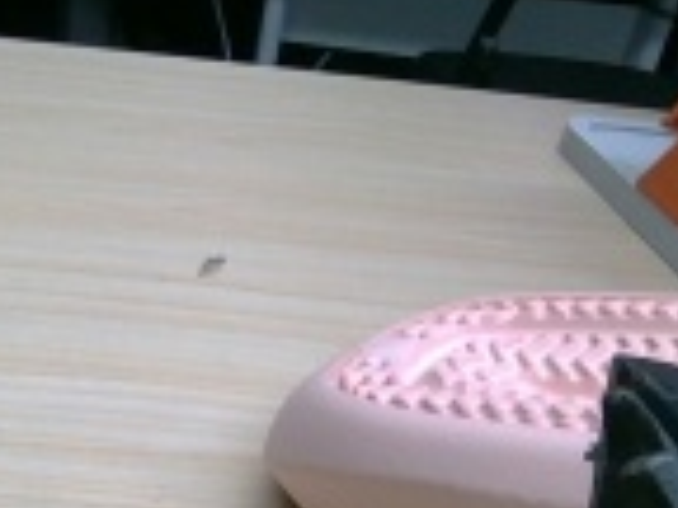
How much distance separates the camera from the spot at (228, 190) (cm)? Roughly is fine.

Depth: 36 centimetres.

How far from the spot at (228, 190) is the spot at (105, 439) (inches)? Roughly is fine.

It's about 6 inches.

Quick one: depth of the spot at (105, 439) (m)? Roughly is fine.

It's roughly 0.22 metres from the lens.

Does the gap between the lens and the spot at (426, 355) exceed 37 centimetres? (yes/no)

no

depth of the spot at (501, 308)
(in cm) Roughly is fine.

Maybe 23 centimetres.

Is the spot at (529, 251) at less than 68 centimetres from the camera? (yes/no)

yes

